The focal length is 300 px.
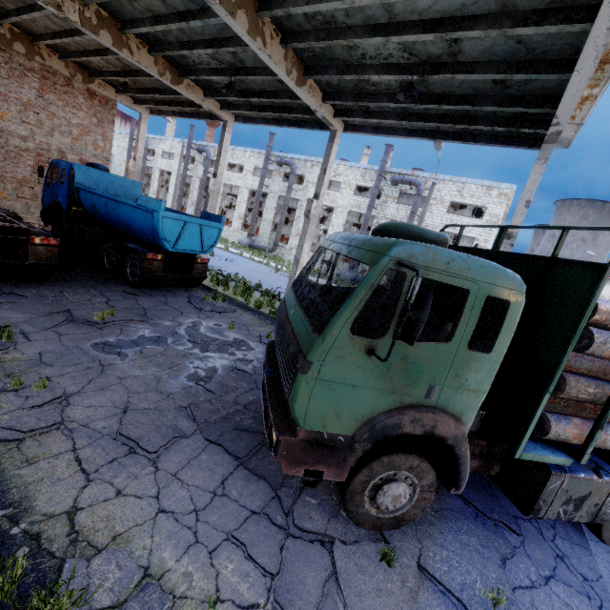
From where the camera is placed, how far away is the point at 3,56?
13211 millimetres

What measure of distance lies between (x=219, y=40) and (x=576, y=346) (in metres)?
11.7

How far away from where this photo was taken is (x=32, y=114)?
1457 centimetres

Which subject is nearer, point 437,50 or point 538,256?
point 538,256

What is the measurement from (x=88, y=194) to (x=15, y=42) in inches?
298

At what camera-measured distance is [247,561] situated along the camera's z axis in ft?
10.8

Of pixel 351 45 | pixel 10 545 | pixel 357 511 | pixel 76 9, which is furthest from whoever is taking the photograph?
pixel 76 9

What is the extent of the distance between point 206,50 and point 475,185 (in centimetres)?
2334

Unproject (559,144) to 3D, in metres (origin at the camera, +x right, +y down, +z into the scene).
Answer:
(7.63, -4.82, 9.16)

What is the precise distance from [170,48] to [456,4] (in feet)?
30.0

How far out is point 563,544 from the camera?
15.5ft

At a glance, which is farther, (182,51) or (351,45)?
(182,51)

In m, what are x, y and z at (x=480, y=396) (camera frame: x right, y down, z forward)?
(2.09, 1.08, 3.63)

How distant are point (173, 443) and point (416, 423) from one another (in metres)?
3.49

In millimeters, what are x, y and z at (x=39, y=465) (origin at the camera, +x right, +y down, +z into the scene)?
(-3211, 1943, 3689)

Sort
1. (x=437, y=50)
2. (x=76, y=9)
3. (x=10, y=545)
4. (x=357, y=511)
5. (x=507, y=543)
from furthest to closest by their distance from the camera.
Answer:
1. (x=76, y=9)
2. (x=437, y=50)
3. (x=507, y=543)
4. (x=357, y=511)
5. (x=10, y=545)

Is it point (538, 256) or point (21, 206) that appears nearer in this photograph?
point (538, 256)

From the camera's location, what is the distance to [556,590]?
3.94 meters

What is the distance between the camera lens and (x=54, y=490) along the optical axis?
346cm

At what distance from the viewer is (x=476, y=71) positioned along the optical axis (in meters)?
7.05

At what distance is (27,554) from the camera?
2834mm

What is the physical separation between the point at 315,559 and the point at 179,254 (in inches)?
413

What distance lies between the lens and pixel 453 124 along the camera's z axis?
9320mm
